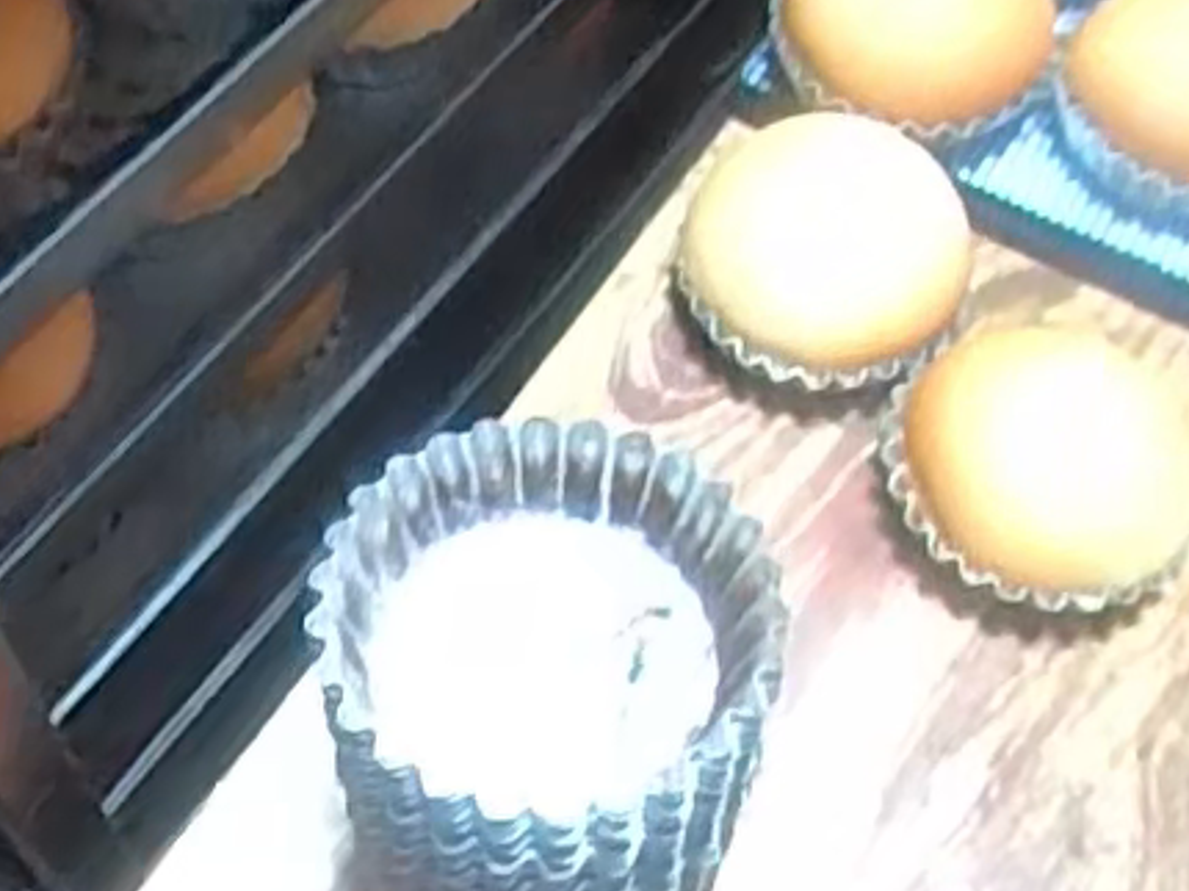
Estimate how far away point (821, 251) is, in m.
0.504
